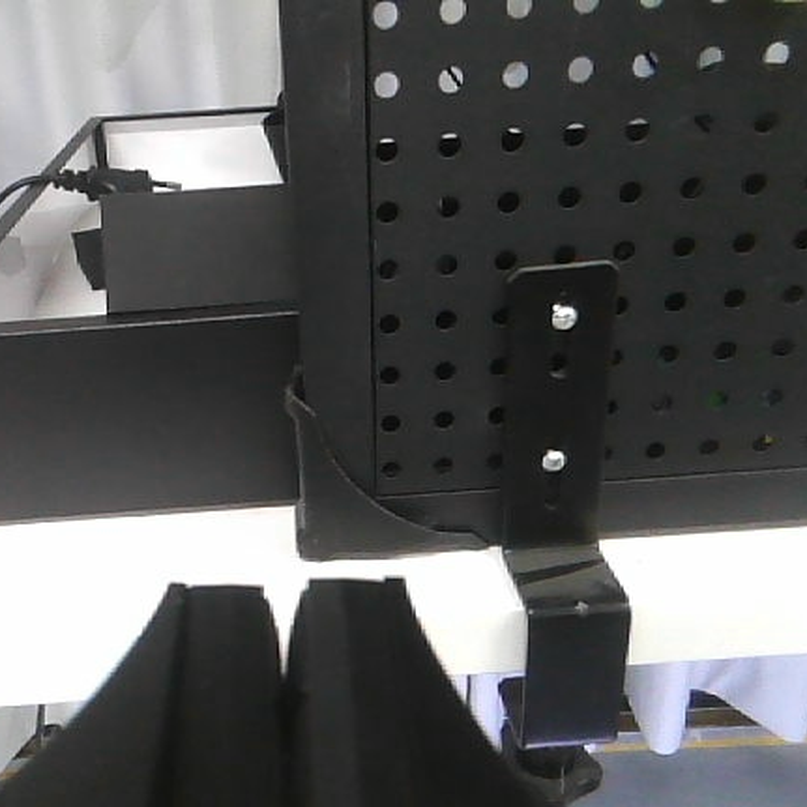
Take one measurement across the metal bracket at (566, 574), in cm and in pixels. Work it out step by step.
Real span ≈ 14.6 cm
Edge pixels: (566, 266), (566, 746)
Span in the image = 746 - 266 = 480 px
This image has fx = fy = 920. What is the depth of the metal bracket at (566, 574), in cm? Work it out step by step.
Distance from the camera = focal length · real span / span in the image = 920 · 14.6 / 480 = 28.0 cm
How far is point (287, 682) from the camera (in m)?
0.093
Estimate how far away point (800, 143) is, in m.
0.237
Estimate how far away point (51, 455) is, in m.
0.316
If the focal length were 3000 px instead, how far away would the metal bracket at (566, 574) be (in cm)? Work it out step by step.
Distance from the camera = focal length · real span / span in the image = 3000 · 14.6 / 480 = 91.2 cm
